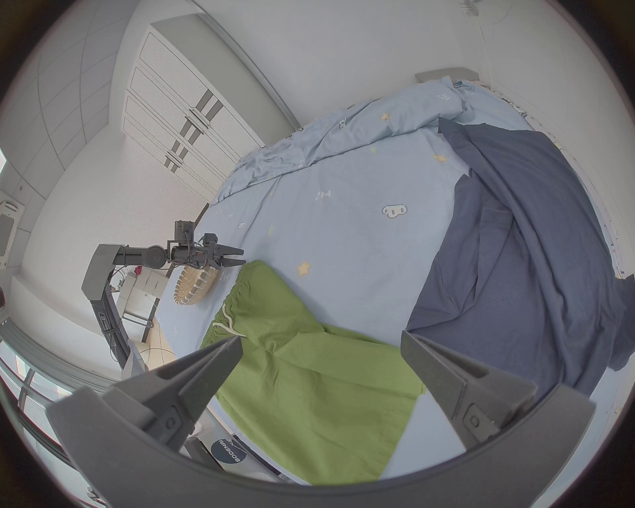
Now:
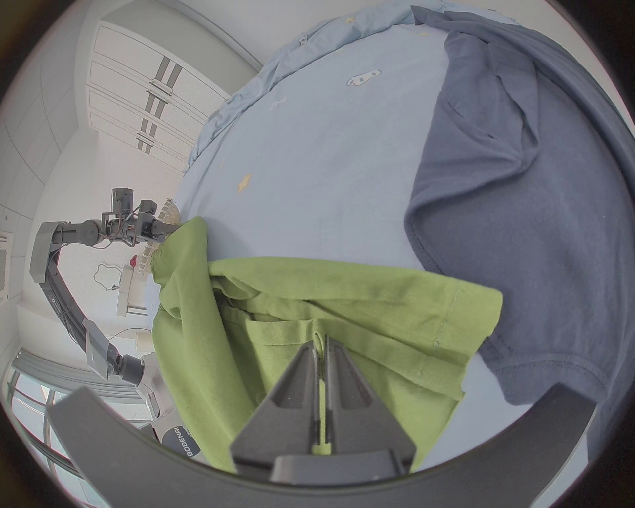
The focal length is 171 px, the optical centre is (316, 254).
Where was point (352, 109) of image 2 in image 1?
[385, 246]
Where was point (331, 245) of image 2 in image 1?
[369, 335]
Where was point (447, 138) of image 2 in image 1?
[430, 294]
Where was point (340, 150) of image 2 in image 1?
[377, 280]
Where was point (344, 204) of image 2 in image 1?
[377, 316]
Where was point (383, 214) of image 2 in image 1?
[394, 326]
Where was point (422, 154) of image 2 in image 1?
[417, 298]
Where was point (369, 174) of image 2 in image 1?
[391, 302]
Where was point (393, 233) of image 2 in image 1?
[397, 335]
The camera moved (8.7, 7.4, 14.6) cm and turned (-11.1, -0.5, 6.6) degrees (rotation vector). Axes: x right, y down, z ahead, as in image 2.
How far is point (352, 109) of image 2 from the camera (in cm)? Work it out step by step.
Same point in image 1: (385, 246)
Lens distortion: too large to triangulate
Depth ~ 15.9 cm
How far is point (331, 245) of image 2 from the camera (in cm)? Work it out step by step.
Same point in image 1: (369, 335)
Lens distortion: too large to triangulate
Depth ~ 12.4 cm
